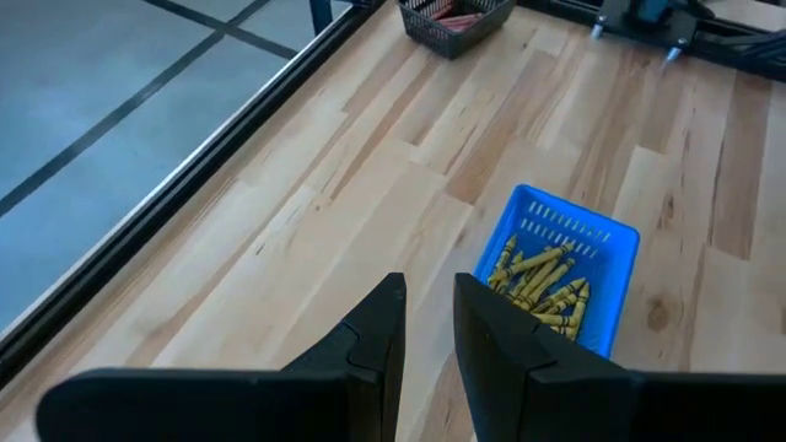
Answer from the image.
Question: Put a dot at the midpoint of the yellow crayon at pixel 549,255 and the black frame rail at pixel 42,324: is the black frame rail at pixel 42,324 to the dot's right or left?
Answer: Left

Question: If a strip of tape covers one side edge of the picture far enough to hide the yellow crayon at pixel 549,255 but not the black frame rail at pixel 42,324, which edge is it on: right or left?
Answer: Right

